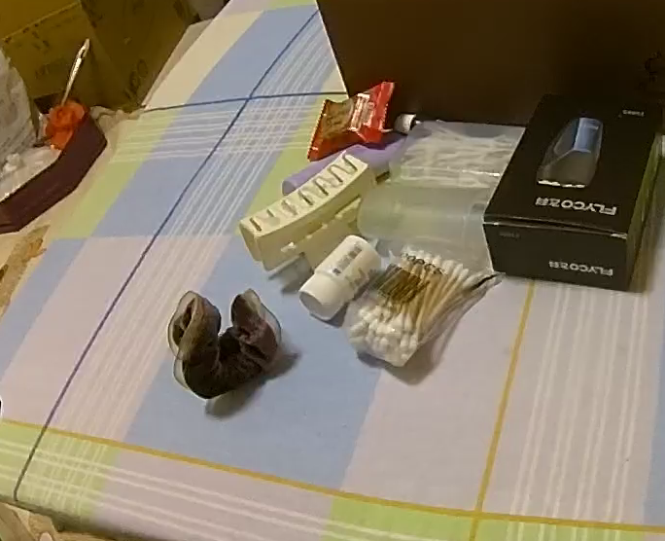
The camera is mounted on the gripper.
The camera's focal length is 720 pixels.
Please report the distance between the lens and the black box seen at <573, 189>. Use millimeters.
Roughly 377 millimeters.

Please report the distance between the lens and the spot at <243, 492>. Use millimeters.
Roughly 369 millimeters.

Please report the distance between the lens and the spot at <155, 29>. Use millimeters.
Roughly 1528 millimeters.

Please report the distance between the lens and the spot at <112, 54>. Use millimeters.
Roughly 1369 millimeters.

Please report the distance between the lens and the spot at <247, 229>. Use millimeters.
Roughly 435 millimeters.

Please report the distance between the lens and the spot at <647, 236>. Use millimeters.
Roughly 394 millimeters.

